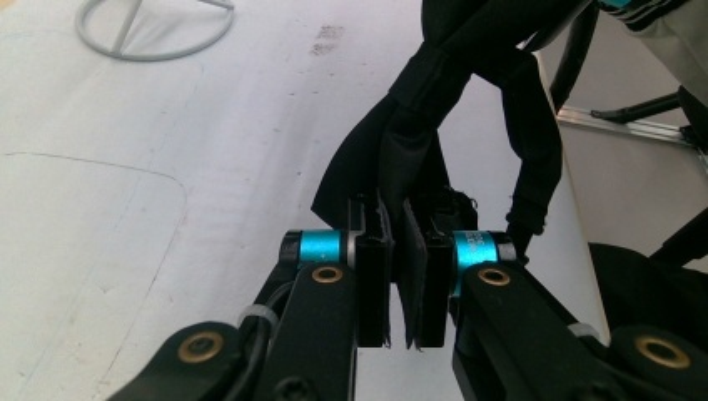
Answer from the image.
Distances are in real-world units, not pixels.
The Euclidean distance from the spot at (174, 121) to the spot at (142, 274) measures 0.123 meters.
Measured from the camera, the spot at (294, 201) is 0.243 meters away.
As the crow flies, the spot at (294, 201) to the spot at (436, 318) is 0.174 meters.
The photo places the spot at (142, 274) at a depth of 0.208 meters.
